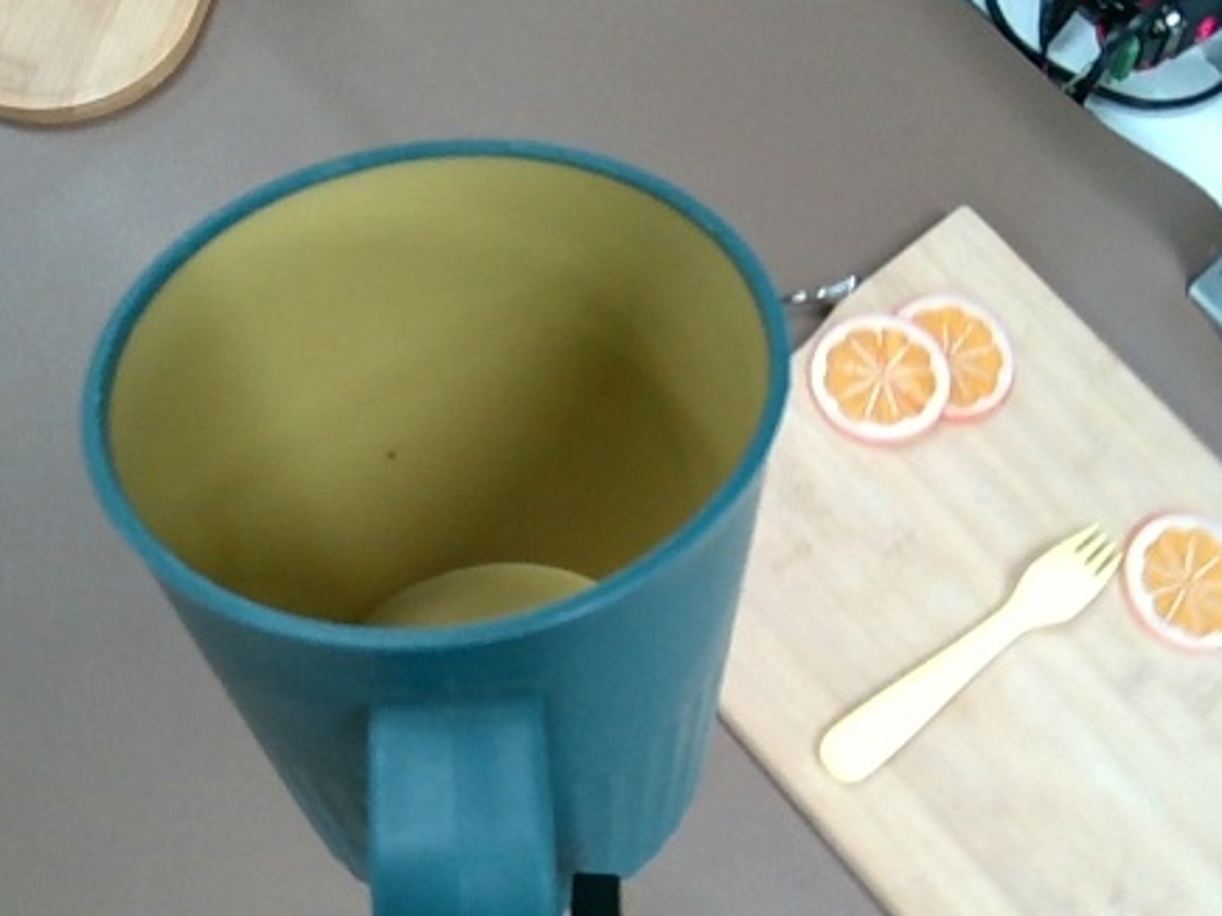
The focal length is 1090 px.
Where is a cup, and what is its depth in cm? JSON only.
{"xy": [428, 422], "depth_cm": 17.7}
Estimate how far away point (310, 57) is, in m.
0.50
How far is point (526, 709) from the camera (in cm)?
11.2
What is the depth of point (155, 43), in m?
0.49
